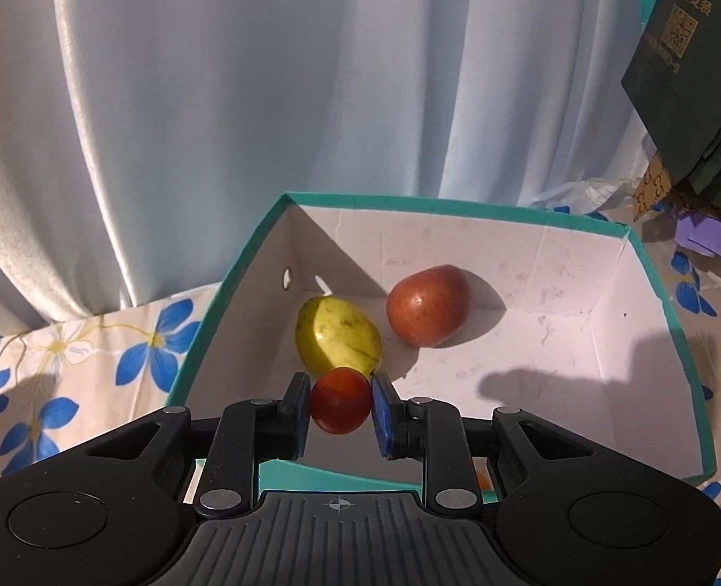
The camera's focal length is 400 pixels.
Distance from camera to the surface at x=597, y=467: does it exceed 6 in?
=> No
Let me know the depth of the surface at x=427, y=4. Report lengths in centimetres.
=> 26.7 cm, roughly.
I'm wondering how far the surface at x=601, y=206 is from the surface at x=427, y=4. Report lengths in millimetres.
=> Estimated: 354 mm.
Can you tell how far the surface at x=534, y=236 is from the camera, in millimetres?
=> I'd say 289 mm.
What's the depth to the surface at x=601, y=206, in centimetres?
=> About 46.2 cm from the camera.
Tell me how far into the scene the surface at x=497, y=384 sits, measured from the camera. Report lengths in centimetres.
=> It's about 29.5 cm away.
